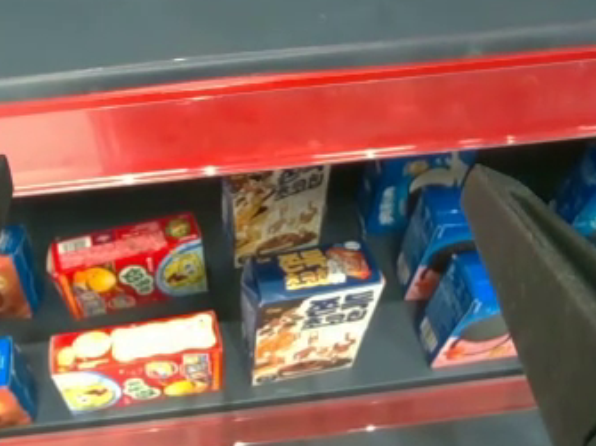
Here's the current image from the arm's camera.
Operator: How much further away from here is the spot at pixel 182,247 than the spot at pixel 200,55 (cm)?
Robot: 34.6 centimeters.
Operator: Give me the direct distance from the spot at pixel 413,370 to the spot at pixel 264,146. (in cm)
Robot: 43.8 centimeters.
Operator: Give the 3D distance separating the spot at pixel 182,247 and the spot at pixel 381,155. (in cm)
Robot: 35.5 centimeters.
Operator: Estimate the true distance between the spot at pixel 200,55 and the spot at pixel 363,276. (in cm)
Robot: 30.2 centimeters.
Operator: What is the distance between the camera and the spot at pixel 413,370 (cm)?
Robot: 63.2 centimeters.
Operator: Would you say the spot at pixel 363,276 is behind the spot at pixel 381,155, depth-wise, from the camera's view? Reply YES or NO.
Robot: YES.
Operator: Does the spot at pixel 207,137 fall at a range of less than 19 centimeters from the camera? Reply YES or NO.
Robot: NO.
